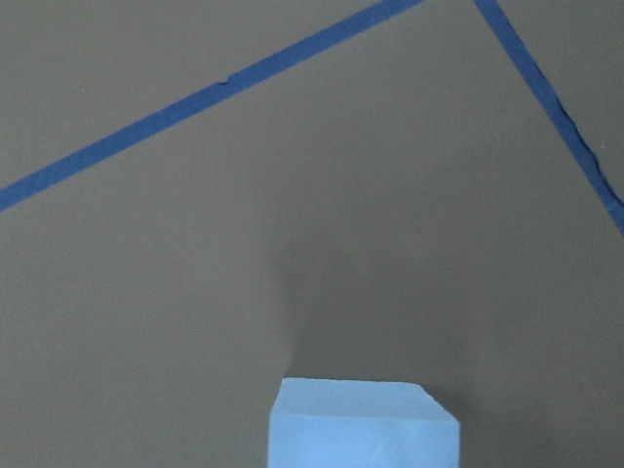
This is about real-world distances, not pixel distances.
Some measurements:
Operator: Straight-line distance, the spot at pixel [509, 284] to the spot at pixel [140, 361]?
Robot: 17.2 centimeters
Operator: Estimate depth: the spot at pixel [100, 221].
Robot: 21.4 centimeters
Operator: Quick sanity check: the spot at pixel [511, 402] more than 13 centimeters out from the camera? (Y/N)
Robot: Y
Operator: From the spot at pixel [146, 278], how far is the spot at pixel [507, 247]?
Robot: 16.8 centimeters
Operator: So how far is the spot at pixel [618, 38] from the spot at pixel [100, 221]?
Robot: 26.6 centimeters
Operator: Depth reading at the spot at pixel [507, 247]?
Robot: 21.0 centimeters
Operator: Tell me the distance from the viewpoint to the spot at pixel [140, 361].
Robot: 20.6 centimeters
